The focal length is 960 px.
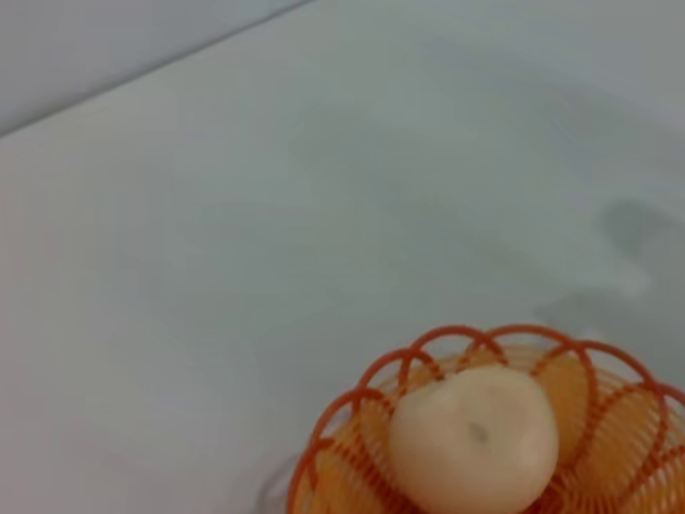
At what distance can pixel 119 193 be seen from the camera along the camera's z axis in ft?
1.564

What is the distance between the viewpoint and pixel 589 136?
0.613m

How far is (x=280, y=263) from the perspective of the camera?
0.459m

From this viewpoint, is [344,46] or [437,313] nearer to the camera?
[437,313]

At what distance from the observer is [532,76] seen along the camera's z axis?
666mm

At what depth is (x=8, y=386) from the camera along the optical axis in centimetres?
37.2

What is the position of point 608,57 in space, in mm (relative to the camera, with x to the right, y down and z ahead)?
(197, -148, 714)

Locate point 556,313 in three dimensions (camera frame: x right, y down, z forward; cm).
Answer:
(10.4, 2.8, 46.7)

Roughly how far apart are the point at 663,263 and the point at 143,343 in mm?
283

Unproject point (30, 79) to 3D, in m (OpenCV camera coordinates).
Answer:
(-0.161, -0.092, 0.511)

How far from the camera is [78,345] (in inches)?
15.53

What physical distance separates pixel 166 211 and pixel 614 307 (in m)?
0.227

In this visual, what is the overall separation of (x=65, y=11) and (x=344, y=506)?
307 millimetres

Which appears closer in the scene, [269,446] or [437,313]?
[269,446]

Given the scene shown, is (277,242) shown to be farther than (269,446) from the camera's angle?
Yes

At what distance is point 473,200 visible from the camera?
0.532m

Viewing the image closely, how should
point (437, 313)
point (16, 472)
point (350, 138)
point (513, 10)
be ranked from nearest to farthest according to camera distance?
1. point (16, 472)
2. point (437, 313)
3. point (350, 138)
4. point (513, 10)

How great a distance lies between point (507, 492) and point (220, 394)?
0.121 m

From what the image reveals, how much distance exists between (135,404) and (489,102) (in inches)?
13.55

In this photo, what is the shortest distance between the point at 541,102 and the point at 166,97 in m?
0.248

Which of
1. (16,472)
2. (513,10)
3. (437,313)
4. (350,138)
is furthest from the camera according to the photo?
(513,10)

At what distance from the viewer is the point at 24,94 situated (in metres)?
0.513

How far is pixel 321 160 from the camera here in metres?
0.535
